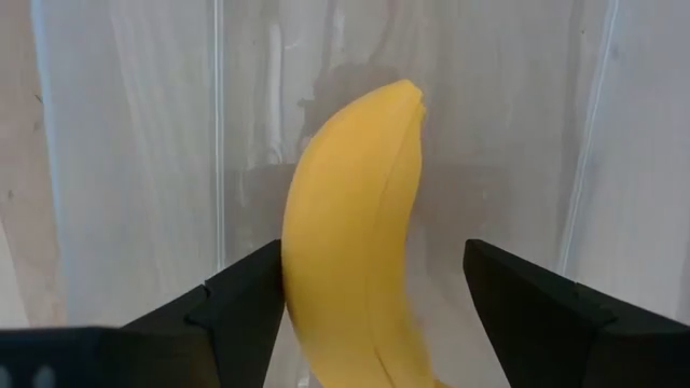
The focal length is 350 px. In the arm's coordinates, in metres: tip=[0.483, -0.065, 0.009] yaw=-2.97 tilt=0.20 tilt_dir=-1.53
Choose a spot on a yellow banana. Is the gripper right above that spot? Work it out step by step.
Yellow banana: at (356, 216)
Spot straight below the gripper: (380, 258)
Gap right in the image ≈ -0.009 m
Gap up in the image ≈ 0.019 m
Image right, in the arm's axes = (cos(yaw), sin(yaw)) = (cos(-2.97), sin(-2.97)) = (-0.985, -0.171)
Image up, in the arm's axes = (-sin(yaw), cos(yaw)) = (0.171, -0.985)
Move = gap right × image right + gap up × image up = -0.009 × (-0.985, -0.171) + 0.019 × (0.171, -0.985) = (0.012, -0.017) m
New position = tip + move = (0.483, -0.065) + (0.012, -0.017) = (0.495, -0.082) m
Distance to move = √(0.012² + (-0.017)²) = 0.021 m
Lined up (within 0.02 m)? 0.021 ≥ 0.02, so no
